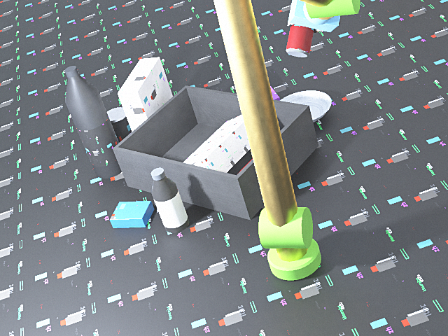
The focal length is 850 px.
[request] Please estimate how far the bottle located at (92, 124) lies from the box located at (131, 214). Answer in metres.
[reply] Around 0.27 m.
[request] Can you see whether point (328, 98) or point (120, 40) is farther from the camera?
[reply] Point (120, 40) sits farther back.
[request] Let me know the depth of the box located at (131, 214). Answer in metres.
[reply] 2.02 m or so.
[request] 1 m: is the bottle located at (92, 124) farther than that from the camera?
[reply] yes
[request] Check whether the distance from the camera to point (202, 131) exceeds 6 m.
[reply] no
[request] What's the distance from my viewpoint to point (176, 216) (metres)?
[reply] It's 1.94 m away.
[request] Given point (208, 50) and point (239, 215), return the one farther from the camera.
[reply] Point (208, 50) is the farther one.
